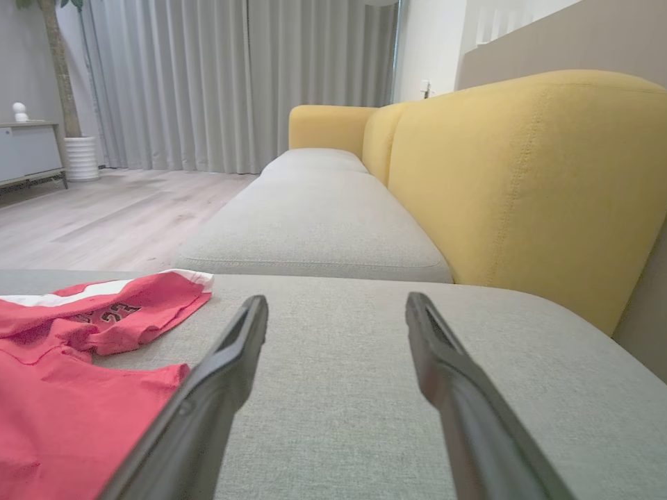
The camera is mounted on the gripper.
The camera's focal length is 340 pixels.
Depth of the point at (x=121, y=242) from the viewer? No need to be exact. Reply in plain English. The distance from the camera to the point at (x=121, y=242) is 64 in.
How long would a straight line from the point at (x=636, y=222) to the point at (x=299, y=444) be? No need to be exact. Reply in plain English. The straight-line distance between the point at (x=636, y=222) and the point at (x=299, y=444) is 26 in.
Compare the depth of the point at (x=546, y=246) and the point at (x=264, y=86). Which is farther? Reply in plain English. Of the two, the point at (x=546, y=246) and the point at (x=264, y=86), the farther is the point at (x=264, y=86).
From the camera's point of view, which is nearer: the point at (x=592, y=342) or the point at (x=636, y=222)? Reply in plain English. Comparing the point at (x=592, y=342) with the point at (x=636, y=222), the nearer to the camera is the point at (x=592, y=342).
